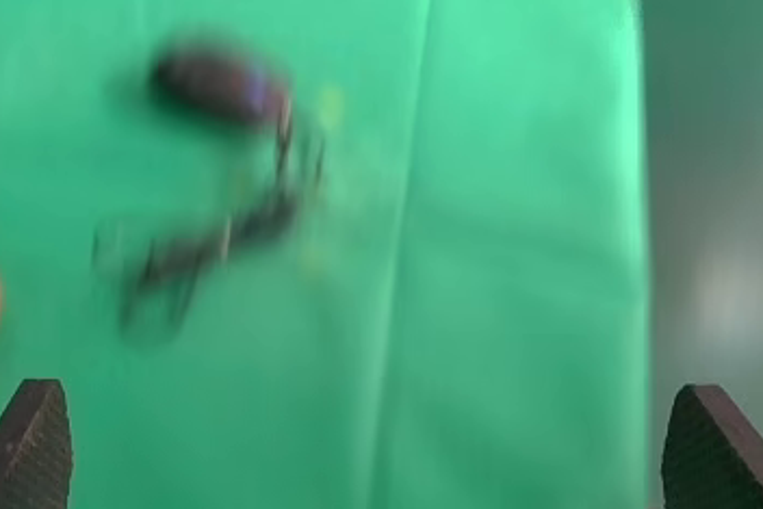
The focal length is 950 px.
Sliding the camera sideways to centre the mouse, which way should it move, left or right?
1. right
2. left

2

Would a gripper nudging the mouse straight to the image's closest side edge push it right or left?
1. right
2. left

2

